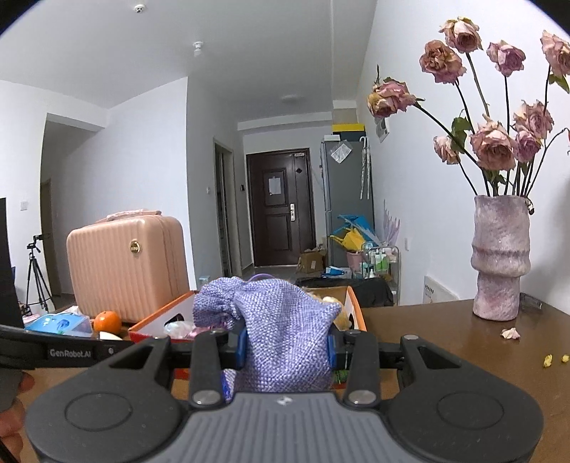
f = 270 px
distance from pixel (x=226, y=207) to the red cardboard box located at (x=356, y=313) is roughly three hundred eighty-nine centimetres
Straight-line distance, pixel (x=121, y=397) to pixel (x=266, y=57): three hundred sixteen centimetres.
The distance between the lens and the red cardboard box located at (x=356, y=313) is thirty-seven centimetres.
Pixel (x=121, y=397) and pixel (x=126, y=267) differ in depth, and the closer of them is pixel (x=121, y=397).
Between pixel (x=454, y=351) and pixel (x=126, y=267), the distance is sixty-three centimetres.
